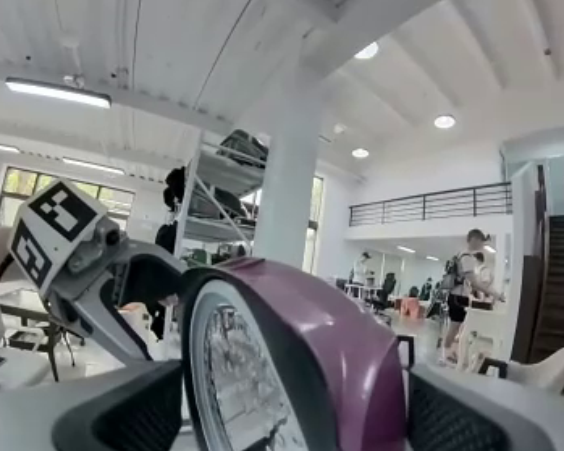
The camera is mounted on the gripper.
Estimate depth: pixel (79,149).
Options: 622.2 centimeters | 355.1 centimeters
355.1 centimeters
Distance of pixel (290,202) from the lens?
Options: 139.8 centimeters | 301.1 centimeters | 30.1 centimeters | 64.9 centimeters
139.8 centimeters
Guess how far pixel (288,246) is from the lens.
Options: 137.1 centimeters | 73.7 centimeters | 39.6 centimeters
137.1 centimeters
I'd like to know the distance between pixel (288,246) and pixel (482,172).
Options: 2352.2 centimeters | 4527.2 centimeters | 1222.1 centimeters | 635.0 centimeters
635.0 centimeters
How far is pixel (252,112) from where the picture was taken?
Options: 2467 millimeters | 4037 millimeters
2467 millimeters
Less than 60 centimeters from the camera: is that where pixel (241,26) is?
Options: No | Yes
No
